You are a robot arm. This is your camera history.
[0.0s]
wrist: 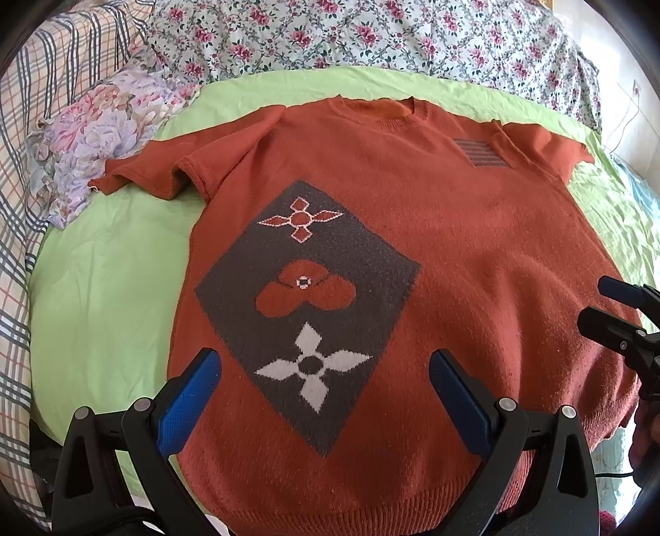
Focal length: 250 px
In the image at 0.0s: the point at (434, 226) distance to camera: 21.2 cm.
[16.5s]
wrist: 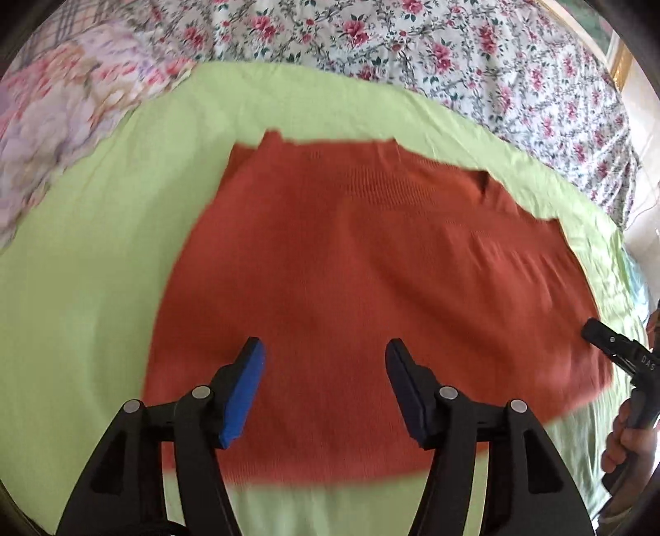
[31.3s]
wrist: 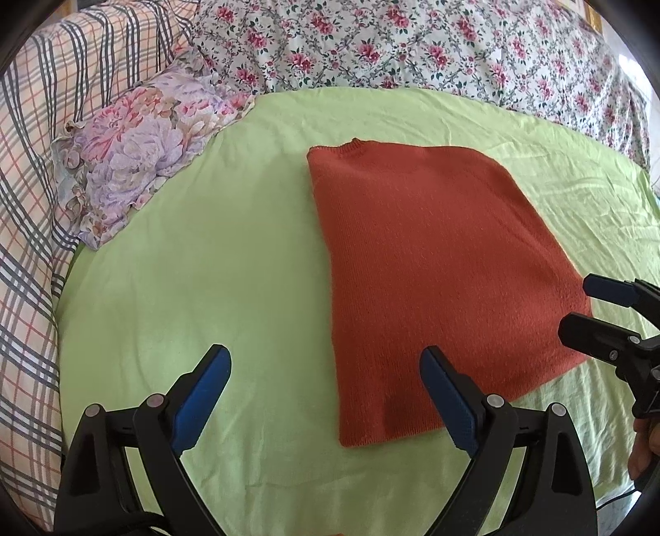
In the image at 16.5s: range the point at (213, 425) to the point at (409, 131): 36.5 cm.
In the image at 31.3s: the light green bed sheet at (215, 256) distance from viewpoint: 25.3 cm.
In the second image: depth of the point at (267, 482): 9.4 cm.
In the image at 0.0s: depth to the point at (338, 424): 12.9 cm.
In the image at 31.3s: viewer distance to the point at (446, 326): 14.9 cm.
